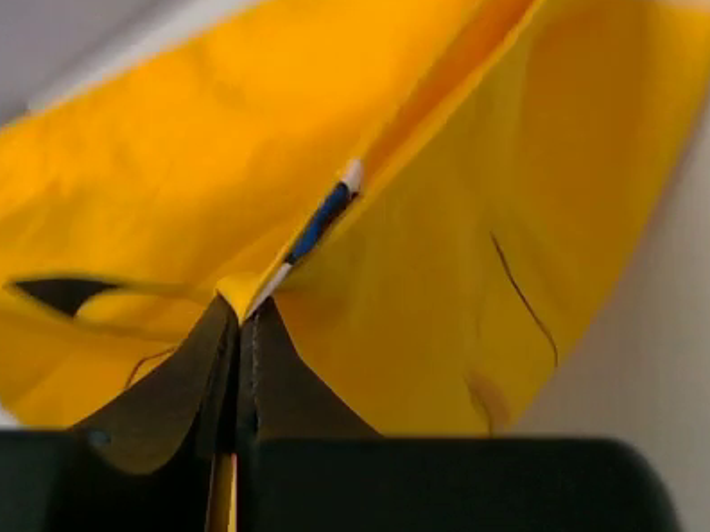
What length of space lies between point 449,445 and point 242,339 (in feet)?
0.277

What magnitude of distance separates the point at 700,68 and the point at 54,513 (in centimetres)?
38.4

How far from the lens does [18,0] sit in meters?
0.696

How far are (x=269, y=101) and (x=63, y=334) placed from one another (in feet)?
0.514

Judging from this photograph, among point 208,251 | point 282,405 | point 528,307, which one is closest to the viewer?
point 282,405

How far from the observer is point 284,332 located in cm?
12.1

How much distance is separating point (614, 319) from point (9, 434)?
35.5 centimetres

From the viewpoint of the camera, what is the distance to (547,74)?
0.331 meters

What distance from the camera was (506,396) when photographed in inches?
12.32

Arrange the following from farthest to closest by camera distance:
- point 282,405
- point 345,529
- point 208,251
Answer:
1. point 208,251
2. point 282,405
3. point 345,529

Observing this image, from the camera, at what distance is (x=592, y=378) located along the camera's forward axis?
358 mm

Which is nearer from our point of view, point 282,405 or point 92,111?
point 282,405

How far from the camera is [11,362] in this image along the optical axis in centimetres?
33.9

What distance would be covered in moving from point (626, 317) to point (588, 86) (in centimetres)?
11.3

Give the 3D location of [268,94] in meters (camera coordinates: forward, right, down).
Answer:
(0.356, -0.045, -0.089)

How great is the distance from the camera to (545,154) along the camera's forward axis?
12.84 inches

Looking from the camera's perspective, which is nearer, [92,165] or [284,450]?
[284,450]

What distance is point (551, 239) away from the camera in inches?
12.70

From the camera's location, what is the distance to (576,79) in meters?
0.342

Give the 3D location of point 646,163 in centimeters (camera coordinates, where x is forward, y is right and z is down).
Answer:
(35.0, 13.8, -4.9)

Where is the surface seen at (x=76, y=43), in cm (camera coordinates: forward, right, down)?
(77.1, -32.2, -25.7)

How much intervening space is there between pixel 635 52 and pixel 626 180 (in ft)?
0.223

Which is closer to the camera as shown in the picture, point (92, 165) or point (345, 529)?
point (345, 529)
